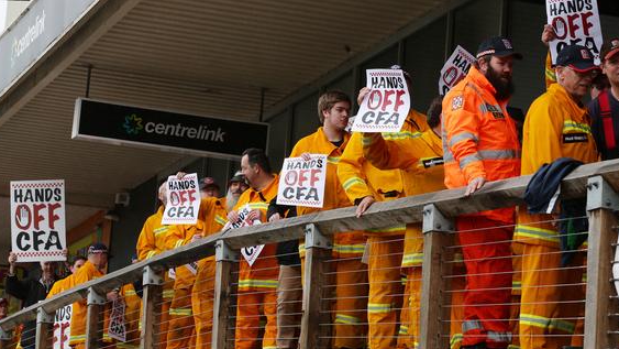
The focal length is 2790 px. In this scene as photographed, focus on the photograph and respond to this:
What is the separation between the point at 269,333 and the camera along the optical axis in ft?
66.7

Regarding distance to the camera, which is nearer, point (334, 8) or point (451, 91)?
point (451, 91)

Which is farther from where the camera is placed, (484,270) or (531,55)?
(531,55)

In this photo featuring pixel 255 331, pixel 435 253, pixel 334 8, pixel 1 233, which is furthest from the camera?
pixel 1 233

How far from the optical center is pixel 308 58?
30676 millimetres

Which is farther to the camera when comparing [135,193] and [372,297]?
[135,193]

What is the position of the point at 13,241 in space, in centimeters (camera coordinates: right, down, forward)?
(-318, 72, 2998)

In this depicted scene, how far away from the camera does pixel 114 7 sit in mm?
26327

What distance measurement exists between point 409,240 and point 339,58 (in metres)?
14.5

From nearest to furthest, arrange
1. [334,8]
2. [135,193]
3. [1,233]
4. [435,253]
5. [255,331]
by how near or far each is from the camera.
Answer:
[435,253] → [255,331] → [334,8] → [135,193] → [1,233]

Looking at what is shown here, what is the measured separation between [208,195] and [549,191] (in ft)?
40.9

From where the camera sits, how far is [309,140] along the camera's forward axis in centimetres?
2016

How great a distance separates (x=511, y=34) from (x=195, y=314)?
413 cm

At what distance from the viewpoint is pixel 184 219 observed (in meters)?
23.4

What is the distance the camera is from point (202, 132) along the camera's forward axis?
103 ft

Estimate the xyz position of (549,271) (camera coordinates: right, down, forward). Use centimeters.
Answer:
(122, 49, 1417)

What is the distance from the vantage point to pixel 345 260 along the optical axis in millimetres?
18482

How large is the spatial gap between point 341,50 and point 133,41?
2241mm

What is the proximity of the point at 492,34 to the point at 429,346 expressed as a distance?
10639 millimetres

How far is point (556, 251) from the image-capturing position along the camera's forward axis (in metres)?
14.1

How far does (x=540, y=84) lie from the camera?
23399 mm

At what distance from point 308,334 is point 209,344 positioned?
14.4ft

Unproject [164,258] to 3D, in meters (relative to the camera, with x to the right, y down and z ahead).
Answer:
(-1.13, 0.65, 21.68)
